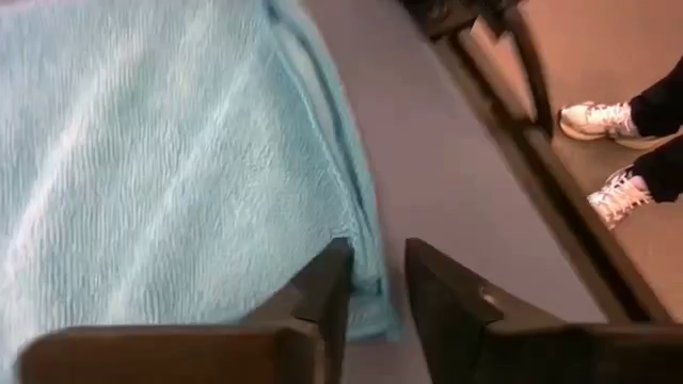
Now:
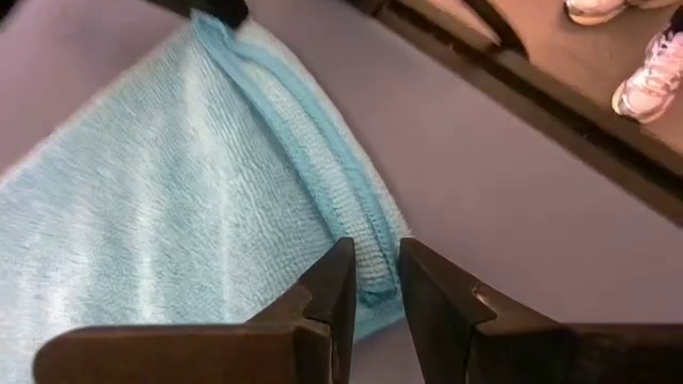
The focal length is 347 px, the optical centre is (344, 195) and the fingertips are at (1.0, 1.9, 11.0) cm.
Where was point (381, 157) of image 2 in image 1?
[381, 174]
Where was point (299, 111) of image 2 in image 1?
[322, 96]
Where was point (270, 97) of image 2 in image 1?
[299, 68]
